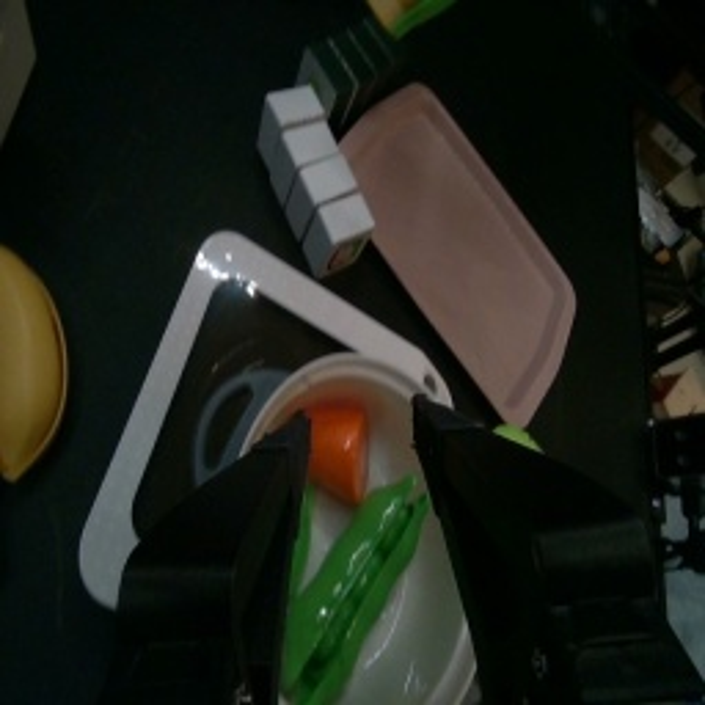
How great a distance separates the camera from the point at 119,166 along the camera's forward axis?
25.3 centimetres

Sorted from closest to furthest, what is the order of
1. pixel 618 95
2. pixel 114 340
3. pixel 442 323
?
pixel 114 340 → pixel 442 323 → pixel 618 95

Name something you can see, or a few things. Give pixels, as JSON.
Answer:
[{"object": "green pod", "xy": [359, 576]}]

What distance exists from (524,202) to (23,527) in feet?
1.319

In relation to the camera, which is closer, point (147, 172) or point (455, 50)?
point (147, 172)

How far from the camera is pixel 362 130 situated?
331 millimetres

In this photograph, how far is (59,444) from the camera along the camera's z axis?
0.205 metres

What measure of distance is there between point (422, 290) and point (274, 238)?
11.0cm

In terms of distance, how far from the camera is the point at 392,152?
1.135ft

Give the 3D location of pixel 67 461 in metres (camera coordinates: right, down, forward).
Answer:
(-0.137, 0.038, 0.205)

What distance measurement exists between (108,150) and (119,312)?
0.260 ft

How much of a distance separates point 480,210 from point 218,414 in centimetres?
25.8

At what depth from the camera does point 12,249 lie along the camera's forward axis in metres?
0.220

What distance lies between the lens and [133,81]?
10.68 inches

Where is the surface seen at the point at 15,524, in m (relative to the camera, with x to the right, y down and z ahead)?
(-0.152, 0.057, 0.191)

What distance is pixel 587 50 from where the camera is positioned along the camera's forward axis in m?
0.524

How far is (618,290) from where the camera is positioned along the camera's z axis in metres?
0.418

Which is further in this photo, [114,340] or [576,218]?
[576,218]
